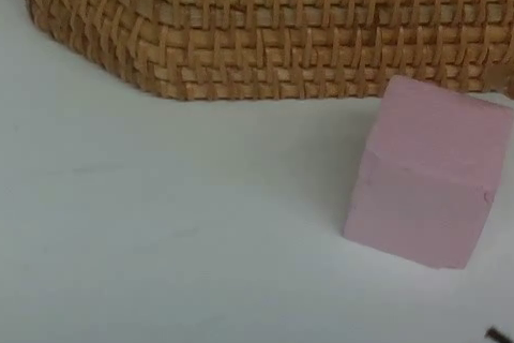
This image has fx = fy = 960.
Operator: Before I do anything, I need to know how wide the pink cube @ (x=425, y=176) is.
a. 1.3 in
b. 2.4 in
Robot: a
